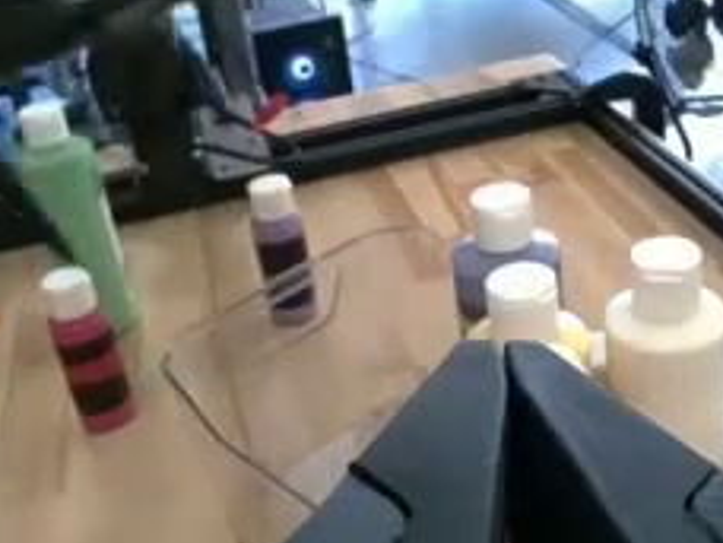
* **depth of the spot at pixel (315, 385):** 638 mm
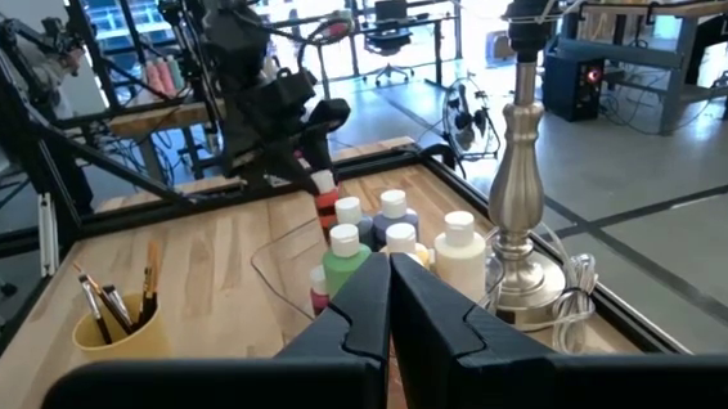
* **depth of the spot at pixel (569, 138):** 3091 mm
